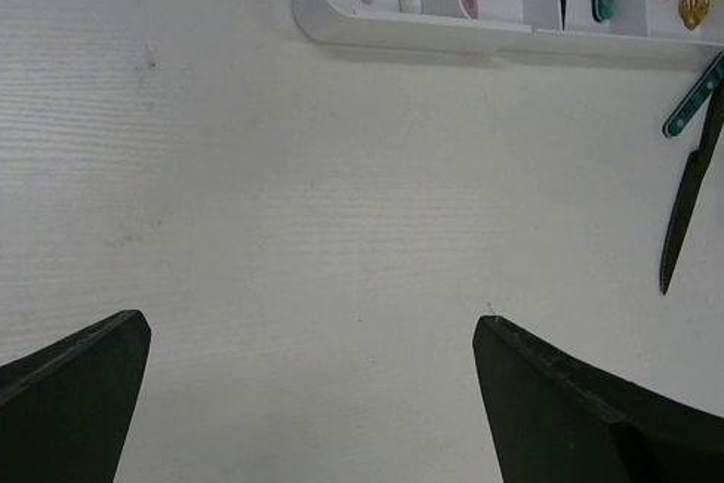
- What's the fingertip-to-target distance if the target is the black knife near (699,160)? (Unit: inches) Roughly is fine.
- 17 inches
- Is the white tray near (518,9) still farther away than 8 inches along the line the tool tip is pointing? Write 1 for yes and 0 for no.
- 1
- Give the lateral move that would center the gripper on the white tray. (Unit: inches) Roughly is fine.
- 5 inches right
